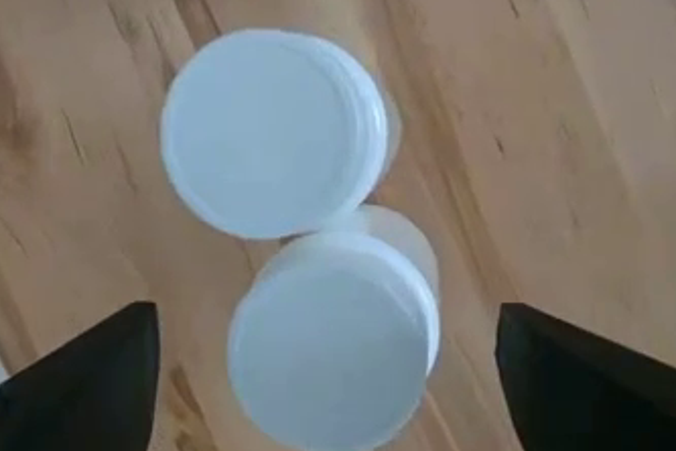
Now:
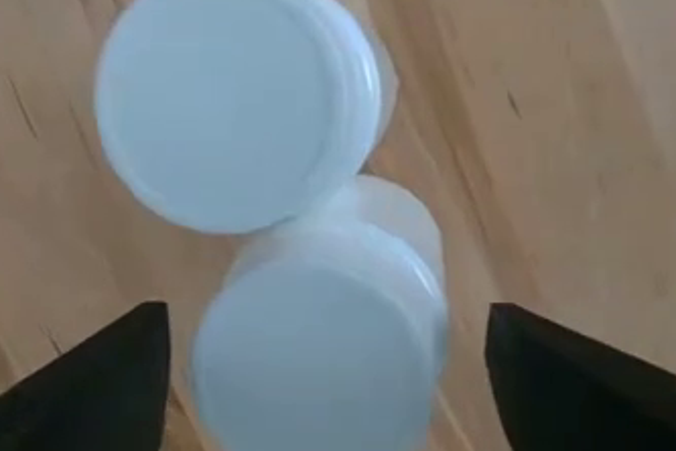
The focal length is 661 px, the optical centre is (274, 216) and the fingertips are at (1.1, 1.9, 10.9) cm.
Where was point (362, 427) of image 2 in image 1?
[365, 402]
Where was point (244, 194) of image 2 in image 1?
[277, 207]
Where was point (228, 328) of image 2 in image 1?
[261, 314]
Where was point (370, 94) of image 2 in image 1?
[378, 134]
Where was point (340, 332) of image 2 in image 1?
[351, 323]
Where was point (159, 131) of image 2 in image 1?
[213, 154]
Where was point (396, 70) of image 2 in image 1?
[401, 116]
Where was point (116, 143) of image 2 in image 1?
[175, 164]
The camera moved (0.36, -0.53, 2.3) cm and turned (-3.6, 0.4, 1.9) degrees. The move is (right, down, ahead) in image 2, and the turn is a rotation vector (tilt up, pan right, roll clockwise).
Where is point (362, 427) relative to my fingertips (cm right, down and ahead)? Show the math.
Match in image 1: (365, 402)
Lens distortion: small
With the camera's turn undone = (365, 402) rotated by (3.6, -0.4, -1.9) degrees = (364, 355)
Parallax in y = 355 − 427 = -72 px
Pixels from centre = 355 − 216 = 139 px
Depth = (focal length × move down − pixels from centre × move ahead) ÷ parallax = (661 × (-0.53) − 139 × 2.3) ÷ (-72) = (-350.33 − 319.7) ÷ (-72) = -670.03 ÷ (-72) = 9.3 cm
Right of the camera = (x − centre x) × depth ÷ focal length = (362 − 274) × 9.3 ÷ 661 = 1.2 cm
Down from the camera = (y − centre y) × depth ÷ focal length = (427 − 216) × 9.3 ÷ 661 = 3.0 cm
From the fingertips = (right, down, depth) − fingertips = (1.2, 3.0, 9.3) − (1.1, 1.9, 10.9) = (0.1, 1.1, -1.6) cm
Would the fingertips close on that exact spot? yes
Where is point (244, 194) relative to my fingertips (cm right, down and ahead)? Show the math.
Match in image 1: (277, 207)
Lens distortion: small
With the camera's turn undone = (277, 207) rotated by (3.6, -0.4, -1.9) degrees = (271, 165)
Parallax in y = 165 − 194 = -29 px
Pixels from centre = 165 − 216 = -51 px
Depth = (focal length × move down − pixels from centre × move ahead) ÷ parallax = (661 × (-0.53) − (-51) × 2.3) ÷ (-29) = (-350.33 − (-117.3)) ÷ (-29) = -233.03 ÷ (-29) = 8.0 cm
Right of the camera = (x − centre x) × depth ÷ focal length = (244 − 274) × 8.0 ÷ 661 = -0.4 cm
Down from the camera = (y − centre y) × depth ÷ focal length = (194 − 216) × 8.0 ÷ 661 = -0.3 cm
From the fingertips = (right, down, depth) − fingertips = (-0.4, -0.3, 8.0) − (1.1, 1.9, 10.9) = (-1.5, -2.2, -2.9) cm
Would the fingertips close on that exact spot? no
